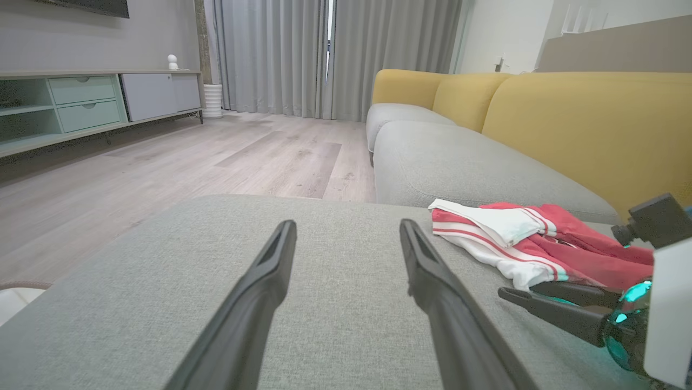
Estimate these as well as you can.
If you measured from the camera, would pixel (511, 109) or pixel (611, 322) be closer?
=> pixel (611, 322)
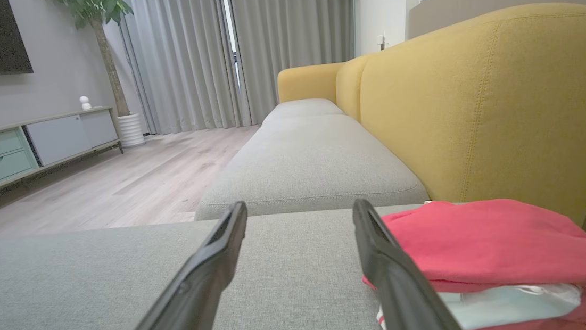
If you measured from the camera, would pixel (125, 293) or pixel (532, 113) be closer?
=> pixel (125, 293)
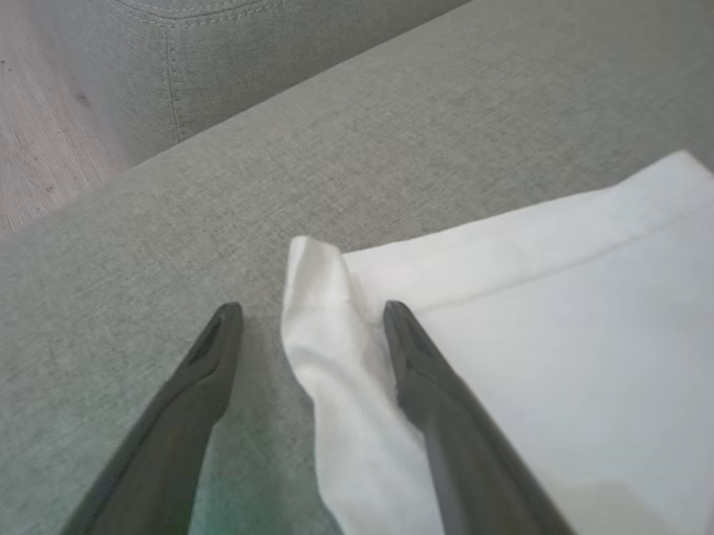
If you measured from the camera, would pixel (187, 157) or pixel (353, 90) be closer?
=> pixel (187, 157)
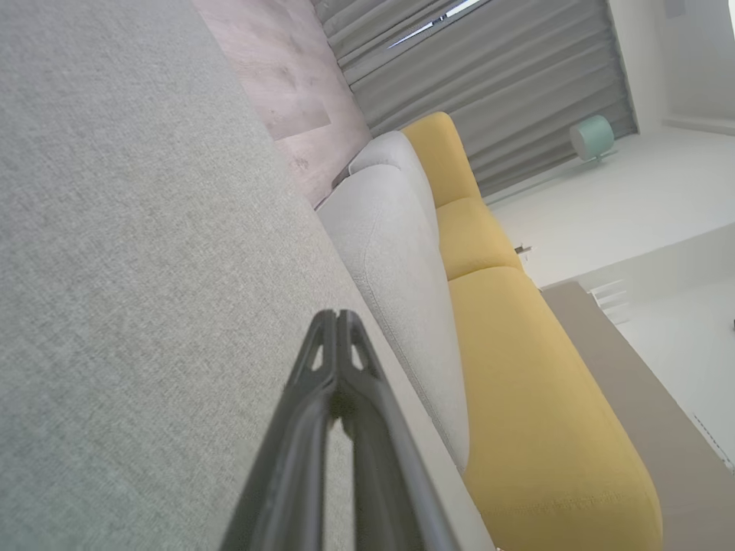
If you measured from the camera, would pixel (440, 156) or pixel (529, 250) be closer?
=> pixel (529, 250)
